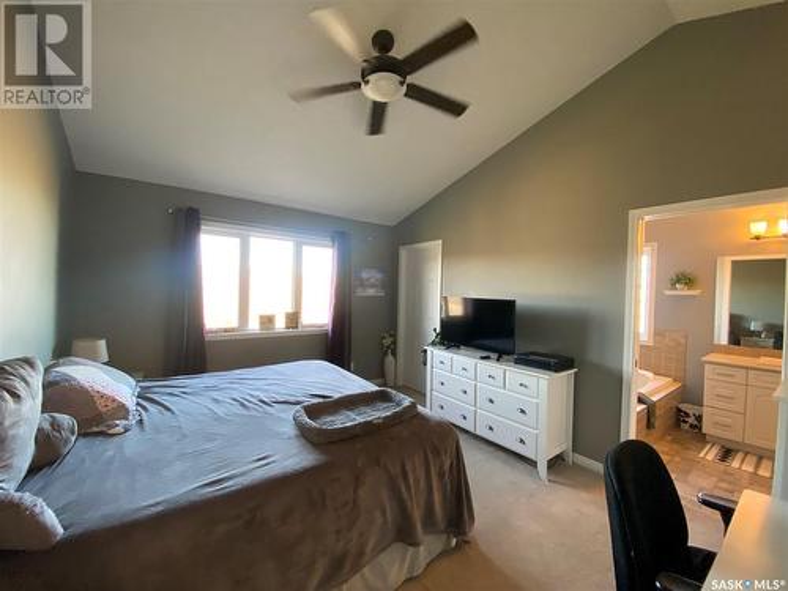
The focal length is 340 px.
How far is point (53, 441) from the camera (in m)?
1.399
